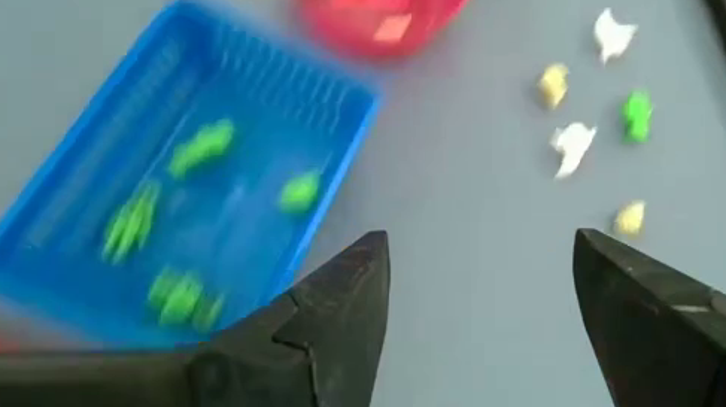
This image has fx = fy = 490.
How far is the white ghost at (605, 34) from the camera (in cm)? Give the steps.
Real size ≈ 2.8 cm
Endpoints: (593, 27), (626, 48)
Size in pixels = √((626 - 593)² + (48 - 27)²) = 39 px
Depth = focal length · real size / size in pixels = 490 · 2.8 / 39 = 35.2 cm
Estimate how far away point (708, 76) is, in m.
0.373
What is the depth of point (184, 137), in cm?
26.6
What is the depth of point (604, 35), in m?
0.351
